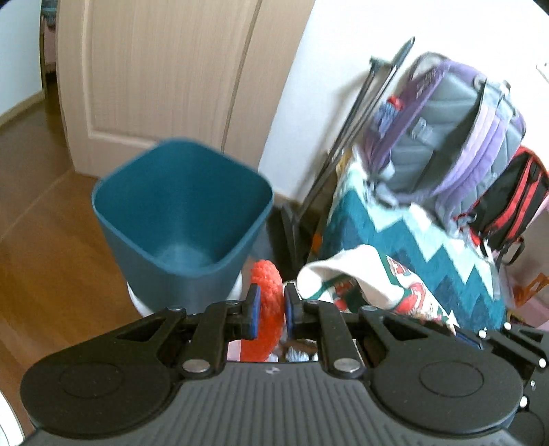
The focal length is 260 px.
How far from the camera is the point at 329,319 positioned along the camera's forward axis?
0.282 feet

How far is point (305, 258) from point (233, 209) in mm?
382

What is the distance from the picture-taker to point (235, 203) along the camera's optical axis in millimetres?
447

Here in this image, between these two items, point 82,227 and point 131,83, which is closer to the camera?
point 131,83

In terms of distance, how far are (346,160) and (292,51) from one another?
13.60 inches

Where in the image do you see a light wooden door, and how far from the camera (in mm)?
[161, 75], 575 mm

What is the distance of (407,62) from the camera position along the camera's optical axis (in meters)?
0.499

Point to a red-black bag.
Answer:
[508,202]

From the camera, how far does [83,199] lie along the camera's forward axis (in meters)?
0.768

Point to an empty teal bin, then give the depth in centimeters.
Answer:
[182,206], 48.8 centimeters

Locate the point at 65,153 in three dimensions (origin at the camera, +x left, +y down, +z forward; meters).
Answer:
(0.968, -0.360, 0.879)

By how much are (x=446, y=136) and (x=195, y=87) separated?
637 millimetres

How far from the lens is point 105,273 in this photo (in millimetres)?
641

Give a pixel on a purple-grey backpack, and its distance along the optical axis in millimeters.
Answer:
(456, 130), 412 millimeters

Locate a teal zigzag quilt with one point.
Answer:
(395, 233)

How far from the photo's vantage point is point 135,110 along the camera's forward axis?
0.654 metres

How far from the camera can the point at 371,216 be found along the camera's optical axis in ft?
1.731

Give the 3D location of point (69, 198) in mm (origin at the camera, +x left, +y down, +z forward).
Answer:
(766, -120, 747)

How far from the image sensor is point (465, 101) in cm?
36.1

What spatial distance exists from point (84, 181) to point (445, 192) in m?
1.216

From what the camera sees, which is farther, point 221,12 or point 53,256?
point 53,256
